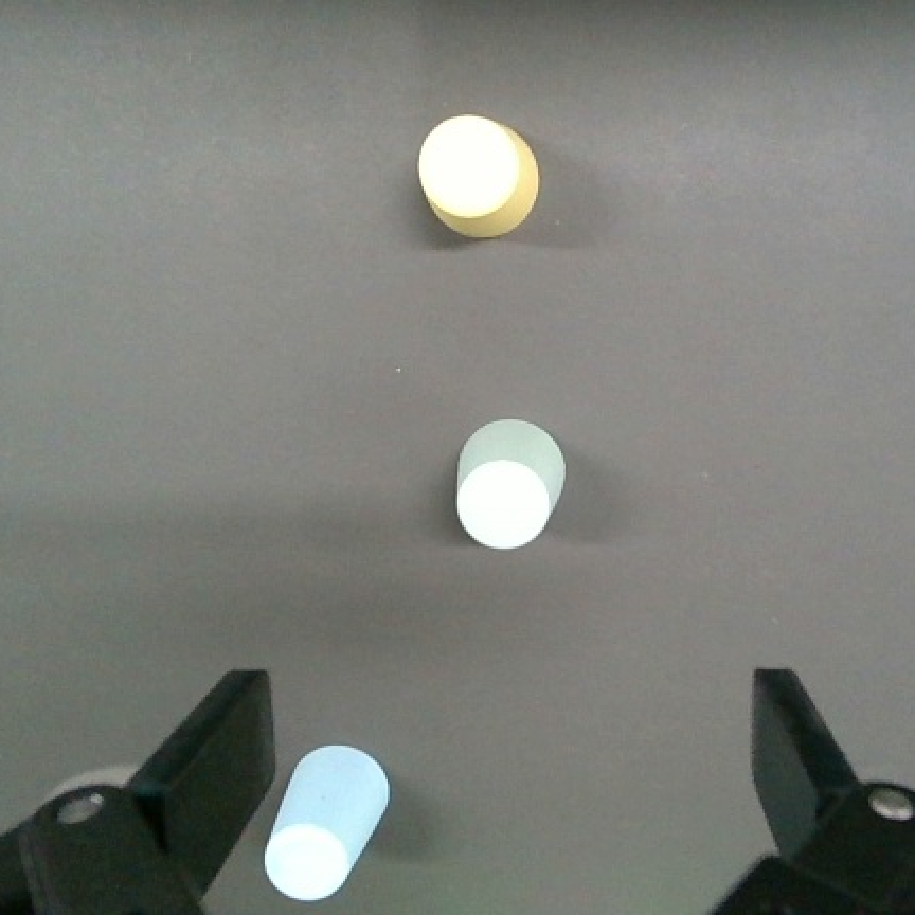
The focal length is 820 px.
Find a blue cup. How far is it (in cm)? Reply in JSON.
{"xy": [323, 824], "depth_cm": 54.1}
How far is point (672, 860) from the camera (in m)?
0.634
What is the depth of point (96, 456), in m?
0.585
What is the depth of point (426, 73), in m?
0.538
